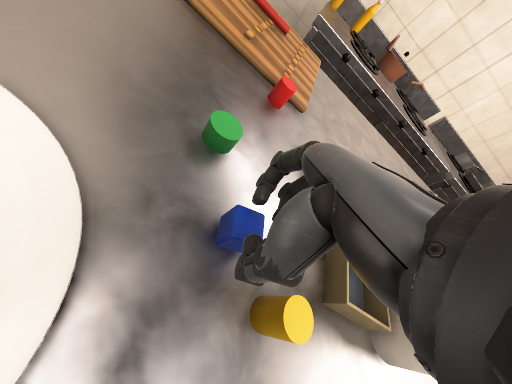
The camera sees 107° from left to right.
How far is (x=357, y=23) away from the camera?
1.633 m

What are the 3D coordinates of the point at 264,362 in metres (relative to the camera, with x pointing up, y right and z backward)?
(-0.157, 0.008, -0.174)

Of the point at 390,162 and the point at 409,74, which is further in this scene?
the point at 409,74

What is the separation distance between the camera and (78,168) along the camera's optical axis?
15.5 cm

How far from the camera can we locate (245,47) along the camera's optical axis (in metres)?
0.372

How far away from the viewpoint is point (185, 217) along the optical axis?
18.8 cm

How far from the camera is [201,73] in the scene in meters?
0.292

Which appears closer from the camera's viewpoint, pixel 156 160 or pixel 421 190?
pixel 421 190

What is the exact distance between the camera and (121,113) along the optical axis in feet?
0.638

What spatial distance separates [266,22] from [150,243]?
585mm

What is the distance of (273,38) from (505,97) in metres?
3.177

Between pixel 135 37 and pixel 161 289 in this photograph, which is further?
pixel 135 37

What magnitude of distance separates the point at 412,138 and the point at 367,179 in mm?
1911

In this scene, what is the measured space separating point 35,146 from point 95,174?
0.037 m

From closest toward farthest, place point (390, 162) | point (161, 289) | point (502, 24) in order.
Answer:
point (161, 289)
point (390, 162)
point (502, 24)

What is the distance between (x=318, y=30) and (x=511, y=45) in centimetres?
215.3

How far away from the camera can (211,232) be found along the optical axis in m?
0.197

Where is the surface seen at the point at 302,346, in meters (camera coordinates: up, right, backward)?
(-0.165, 0.050, -0.202)

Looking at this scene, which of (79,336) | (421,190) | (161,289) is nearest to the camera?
(421,190)

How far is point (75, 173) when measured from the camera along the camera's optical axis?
15.2 centimetres

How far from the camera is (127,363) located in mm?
126

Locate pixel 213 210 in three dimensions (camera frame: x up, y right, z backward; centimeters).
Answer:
(-2.0, -4.7, -20.8)

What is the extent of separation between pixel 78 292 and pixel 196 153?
158mm
